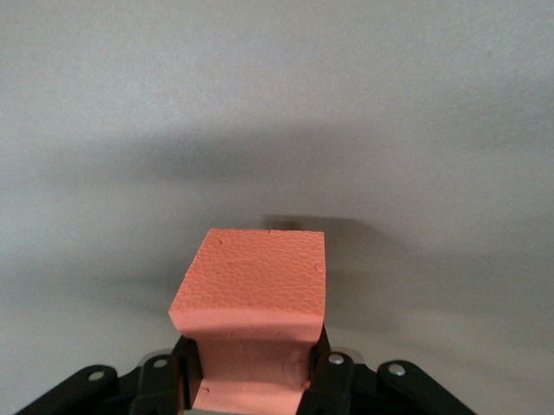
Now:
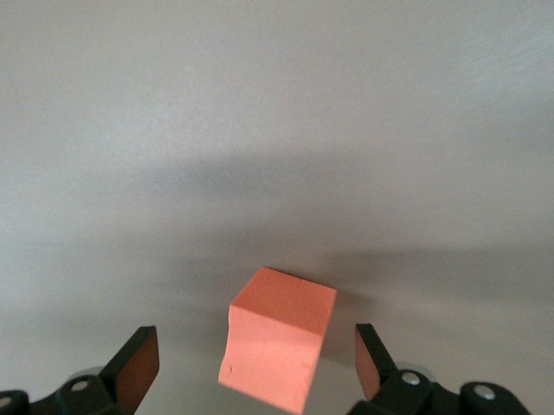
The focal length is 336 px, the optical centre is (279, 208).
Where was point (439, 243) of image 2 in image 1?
[462, 177]
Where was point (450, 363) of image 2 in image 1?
[464, 326]
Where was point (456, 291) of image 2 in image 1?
[479, 238]
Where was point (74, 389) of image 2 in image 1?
on the gripper
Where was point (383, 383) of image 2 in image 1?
on the gripper
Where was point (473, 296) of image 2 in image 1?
[500, 243]
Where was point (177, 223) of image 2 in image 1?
[134, 158]
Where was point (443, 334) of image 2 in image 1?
[459, 291]
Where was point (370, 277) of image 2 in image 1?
[372, 222]
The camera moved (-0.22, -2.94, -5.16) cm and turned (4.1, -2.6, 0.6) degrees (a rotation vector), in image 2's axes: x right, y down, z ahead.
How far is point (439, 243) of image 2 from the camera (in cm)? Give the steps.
Same point in image 1: (462, 177)
Lens distortion: small
Without the rotation = (462, 177) rotated by (-4.1, 2.6, -0.6) degrees = (481, 199)
Parallax in y = 199 − 243 = -44 px
Pixels from centre = 199 − 208 = -9 px
Depth = (focal length × move down − pixels from centre × move ahead) ÷ parallax = (336 × (-2.94) − (-9) × (-5.16)) ÷ (-44) = (-987.84 − 46.44) ÷ (-44) = -1034.28 ÷ (-44) = 23.5 cm
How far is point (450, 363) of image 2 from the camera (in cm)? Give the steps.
Same point in image 1: (464, 326)
Lens distortion: small
Without the rotation = (464, 326) rotated by (-4.1, 2.6, -0.6) degrees = (492, 355)
Parallax in x = 492 − 450 = 42 px
Pixels from centre = 492 − 279 = 213 px
Depth = (focal length × move right − pixels from centre × move ahead) ÷ parallax = (336 × (-0.22) − 213 × (-5.16)) ÷ 42 = (-73.92 − (-1099.08)) ÷ 42 = 1025.16 ÷ 42 = 24.4 cm
